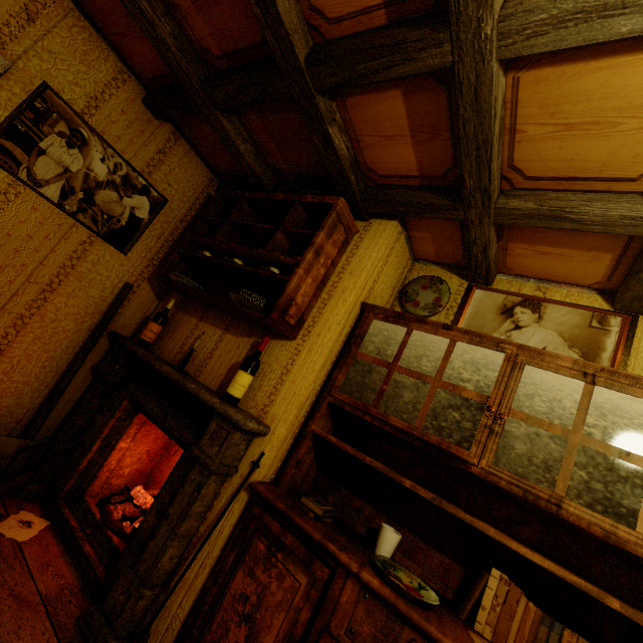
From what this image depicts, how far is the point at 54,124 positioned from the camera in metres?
2.09

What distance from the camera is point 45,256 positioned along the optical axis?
7.32 ft

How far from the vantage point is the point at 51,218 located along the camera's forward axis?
220 centimetres

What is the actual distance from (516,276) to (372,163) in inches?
51.2

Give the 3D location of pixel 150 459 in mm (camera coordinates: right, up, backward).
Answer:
(-1429, -1152, -2682)

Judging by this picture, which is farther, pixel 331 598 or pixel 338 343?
pixel 338 343

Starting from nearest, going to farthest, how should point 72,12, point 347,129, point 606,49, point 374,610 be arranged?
point 606,49 < point 374,610 < point 347,129 < point 72,12

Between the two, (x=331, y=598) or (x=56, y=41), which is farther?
(x=56, y=41)

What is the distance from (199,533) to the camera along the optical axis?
69.3 inches

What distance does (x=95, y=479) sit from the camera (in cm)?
235

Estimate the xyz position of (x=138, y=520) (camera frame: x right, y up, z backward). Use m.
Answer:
(-1.23, -1.34, -2.15)

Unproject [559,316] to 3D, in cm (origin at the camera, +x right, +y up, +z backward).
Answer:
(152, 3, -205)

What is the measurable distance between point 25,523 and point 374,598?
2.17 metres

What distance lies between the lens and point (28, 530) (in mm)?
1963

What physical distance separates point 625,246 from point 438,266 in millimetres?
1117

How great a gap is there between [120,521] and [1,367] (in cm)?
133

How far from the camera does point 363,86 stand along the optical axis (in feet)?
5.31

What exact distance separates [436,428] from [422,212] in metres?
1.30

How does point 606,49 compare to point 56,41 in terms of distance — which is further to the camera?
point 56,41

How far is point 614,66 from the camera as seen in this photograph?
1.12m

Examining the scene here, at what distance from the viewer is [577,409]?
1432 mm

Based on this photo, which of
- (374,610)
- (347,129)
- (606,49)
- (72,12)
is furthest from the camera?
(72,12)

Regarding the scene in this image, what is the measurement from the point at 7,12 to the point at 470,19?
2.50 metres
